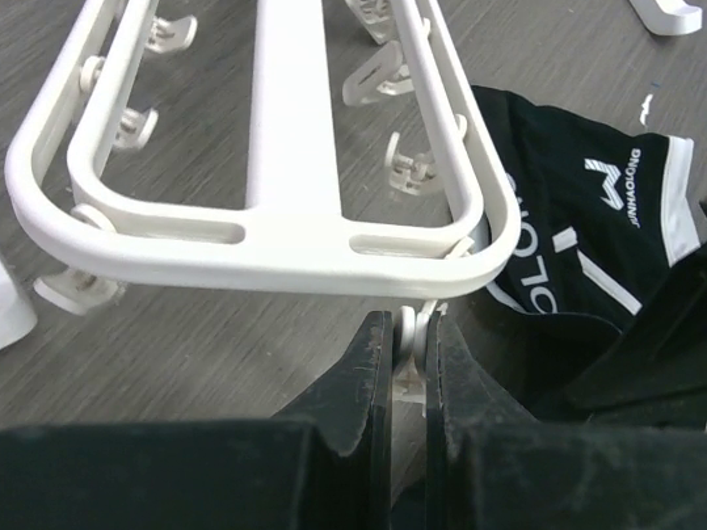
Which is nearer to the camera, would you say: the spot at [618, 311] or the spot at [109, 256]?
the spot at [109, 256]

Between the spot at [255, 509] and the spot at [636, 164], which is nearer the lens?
the spot at [255, 509]

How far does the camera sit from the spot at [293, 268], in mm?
134 millimetres

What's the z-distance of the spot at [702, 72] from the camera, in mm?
426 millimetres

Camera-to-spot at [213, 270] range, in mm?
133 millimetres

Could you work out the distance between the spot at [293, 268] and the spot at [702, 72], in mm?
443 millimetres

